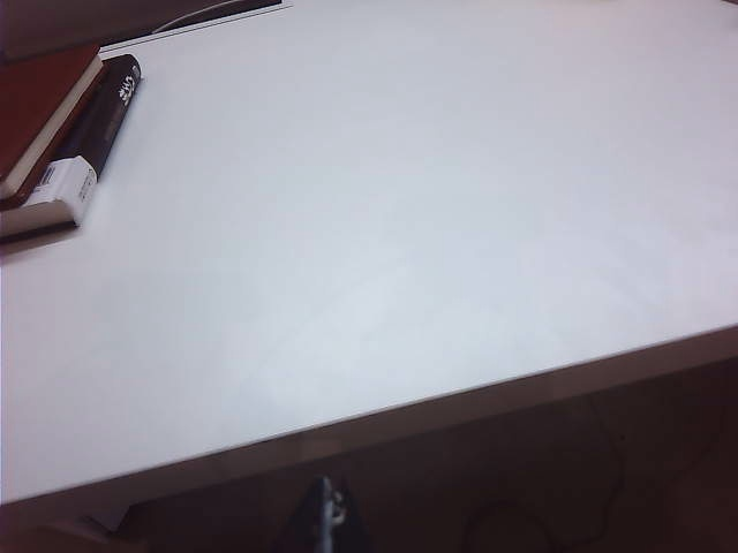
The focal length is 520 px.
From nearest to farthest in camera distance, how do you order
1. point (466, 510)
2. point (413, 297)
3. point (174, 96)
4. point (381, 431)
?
1. point (381, 431)
2. point (413, 297)
3. point (174, 96)
4. point (466, 510)

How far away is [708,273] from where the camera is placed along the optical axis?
0.240 meters

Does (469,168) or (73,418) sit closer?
(73,418)

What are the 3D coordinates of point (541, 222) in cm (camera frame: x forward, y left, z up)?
(28.2, -8.9, 2.8)

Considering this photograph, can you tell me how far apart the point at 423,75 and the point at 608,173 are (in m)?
0.191

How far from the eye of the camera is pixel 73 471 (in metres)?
0.222

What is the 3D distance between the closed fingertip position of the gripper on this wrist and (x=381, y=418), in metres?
0.127

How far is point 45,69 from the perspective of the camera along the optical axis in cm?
45.6

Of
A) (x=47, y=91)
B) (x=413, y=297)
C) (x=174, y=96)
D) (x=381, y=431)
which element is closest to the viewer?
(x=381, y=431)

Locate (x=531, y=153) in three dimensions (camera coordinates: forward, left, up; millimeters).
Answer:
(329, -97, 76)

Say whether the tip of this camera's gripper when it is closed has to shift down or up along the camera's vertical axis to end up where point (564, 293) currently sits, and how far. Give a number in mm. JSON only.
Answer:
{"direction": "up", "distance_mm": 29}

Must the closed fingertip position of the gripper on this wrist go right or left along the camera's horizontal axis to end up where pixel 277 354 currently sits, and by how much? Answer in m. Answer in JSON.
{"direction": "left", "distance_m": 0.038}

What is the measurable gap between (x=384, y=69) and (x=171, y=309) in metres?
0.283

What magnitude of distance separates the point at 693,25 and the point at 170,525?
104.2 cm

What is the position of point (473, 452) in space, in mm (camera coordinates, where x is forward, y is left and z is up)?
(970, -180, -328)

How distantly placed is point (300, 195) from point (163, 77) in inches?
11.09

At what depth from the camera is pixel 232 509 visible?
94.8 cm

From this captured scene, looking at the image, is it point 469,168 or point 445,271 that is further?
point 469,168

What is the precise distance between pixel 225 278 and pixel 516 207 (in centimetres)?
16.8

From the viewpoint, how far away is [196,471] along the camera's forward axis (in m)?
0.221

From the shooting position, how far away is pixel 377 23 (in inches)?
20.80

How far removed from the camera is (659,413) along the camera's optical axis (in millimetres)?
965

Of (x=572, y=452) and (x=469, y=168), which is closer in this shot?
(x=469, y=168)

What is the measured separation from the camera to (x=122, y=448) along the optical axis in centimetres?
22.6

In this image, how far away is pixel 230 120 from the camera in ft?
1.415

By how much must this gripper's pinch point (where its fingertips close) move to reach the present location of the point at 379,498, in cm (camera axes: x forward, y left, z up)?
(84.4, -1.6, -36.2)

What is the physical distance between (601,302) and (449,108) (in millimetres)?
205
